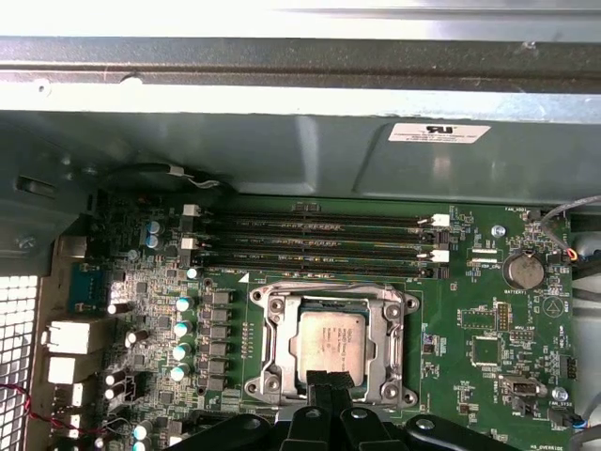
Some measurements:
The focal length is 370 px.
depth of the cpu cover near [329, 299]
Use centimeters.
22.5 centimeters

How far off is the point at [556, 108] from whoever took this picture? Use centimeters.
8.3 centimeters

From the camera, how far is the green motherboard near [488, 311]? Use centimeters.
22.3 centimeters

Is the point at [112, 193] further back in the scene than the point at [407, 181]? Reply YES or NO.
YES

